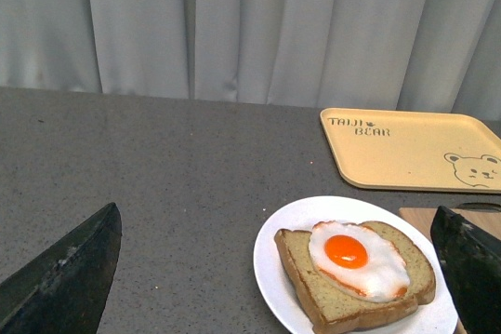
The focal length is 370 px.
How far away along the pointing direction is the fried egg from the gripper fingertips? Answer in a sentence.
Projected onto the approach axis, the distance from the fingertips to the fried egg comes to 16.3cm.
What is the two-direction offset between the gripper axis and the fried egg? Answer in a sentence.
Aiming the tool tip at the fried egg without moving forward requires 10.4cm right and 19.5cm down.
